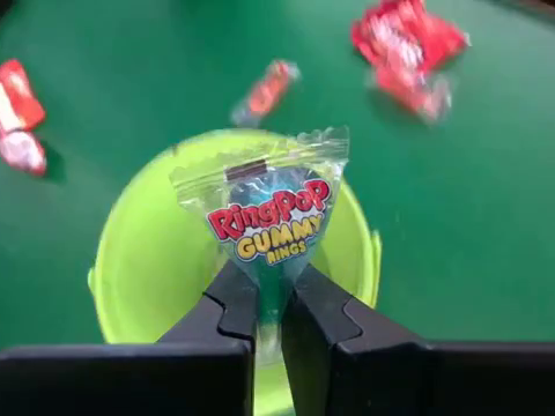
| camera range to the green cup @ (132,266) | 22.1 centimetres |
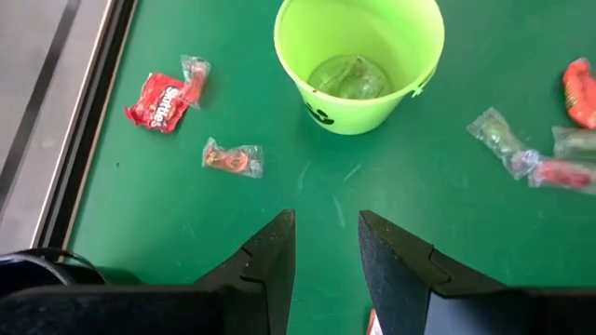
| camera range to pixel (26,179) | 130.7 centimetres |
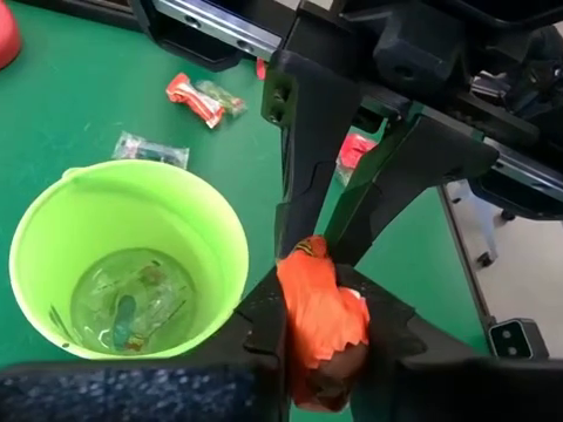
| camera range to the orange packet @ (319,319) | 7.3 centimetres |
